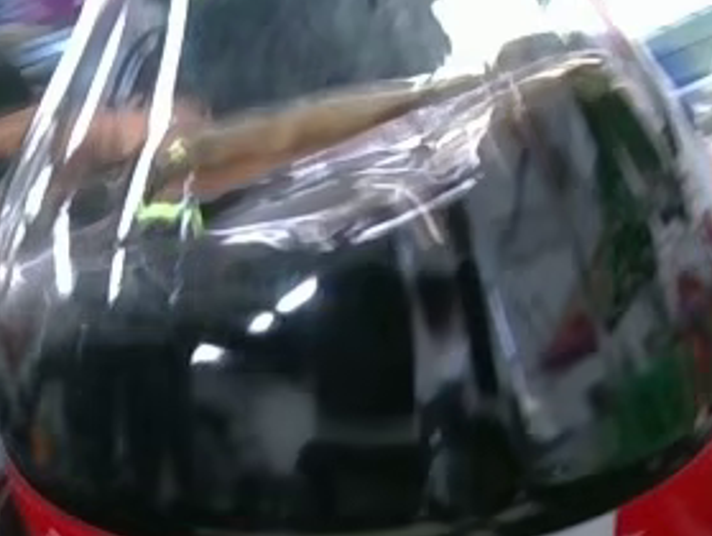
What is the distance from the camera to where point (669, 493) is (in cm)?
6.1

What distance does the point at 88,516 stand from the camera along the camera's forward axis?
0.060 metres

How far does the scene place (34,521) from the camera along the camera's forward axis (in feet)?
0.214

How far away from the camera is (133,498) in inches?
2.26
